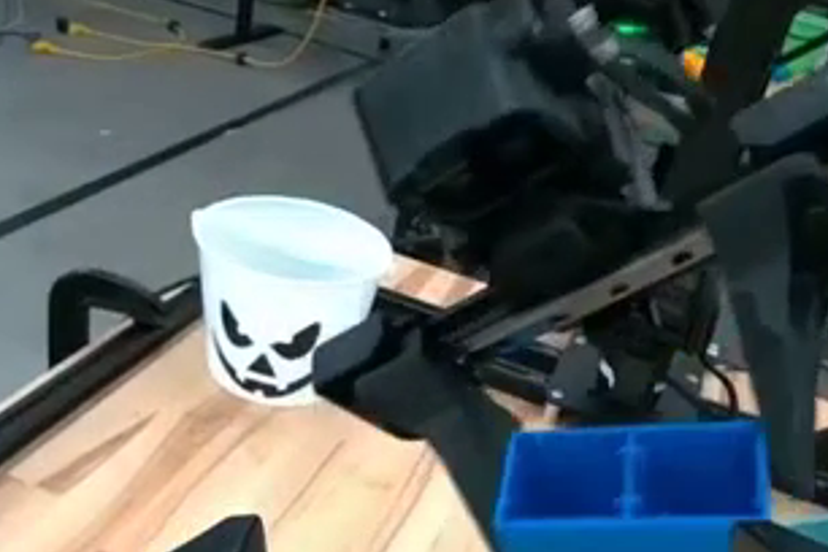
The scene depth at the white cup at (296, 255) is seventy centimetres.
Side to side, the width of the white cup at (296, 255) is about twelve centimetres.
